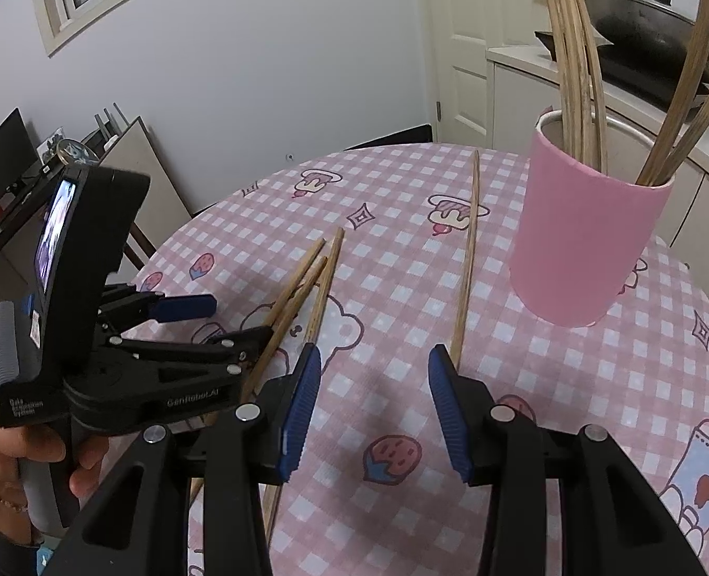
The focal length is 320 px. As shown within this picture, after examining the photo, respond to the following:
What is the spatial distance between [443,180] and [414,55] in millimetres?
1460

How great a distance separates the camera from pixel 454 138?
145.4 cm

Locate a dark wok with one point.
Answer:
(646, 36)

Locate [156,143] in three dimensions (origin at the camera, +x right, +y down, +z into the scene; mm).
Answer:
(-932, -653, 1188)

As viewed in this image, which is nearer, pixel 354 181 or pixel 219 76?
pixel 354 181

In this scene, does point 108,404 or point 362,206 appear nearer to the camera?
point 108,404

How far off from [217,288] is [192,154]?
1.380 m

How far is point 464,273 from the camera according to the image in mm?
213

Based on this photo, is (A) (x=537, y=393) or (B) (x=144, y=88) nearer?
(A) (x=537, y=393)

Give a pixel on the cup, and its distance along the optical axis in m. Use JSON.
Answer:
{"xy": [583, 240], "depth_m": 0.122}

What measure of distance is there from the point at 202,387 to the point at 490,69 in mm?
582

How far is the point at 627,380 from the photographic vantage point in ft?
0.446

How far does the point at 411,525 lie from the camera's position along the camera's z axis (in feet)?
0.411

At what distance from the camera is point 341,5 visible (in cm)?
101.7

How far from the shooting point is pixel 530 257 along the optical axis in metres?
0.166

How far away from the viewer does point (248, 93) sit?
1203 millimetres

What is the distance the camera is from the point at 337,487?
14.5 centimetres

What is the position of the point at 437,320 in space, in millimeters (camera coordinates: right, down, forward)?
(51, 20, 196)

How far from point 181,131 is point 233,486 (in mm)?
1572

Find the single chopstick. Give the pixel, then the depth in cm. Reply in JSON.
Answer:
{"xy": [466, 266], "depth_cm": 21.6}
